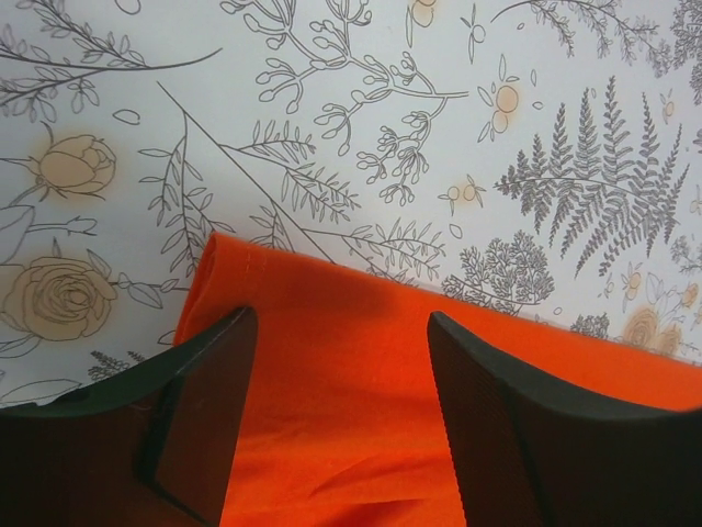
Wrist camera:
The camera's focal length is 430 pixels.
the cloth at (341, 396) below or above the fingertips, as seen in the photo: below
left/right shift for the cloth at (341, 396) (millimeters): 1 to the right
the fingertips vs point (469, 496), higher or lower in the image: higher
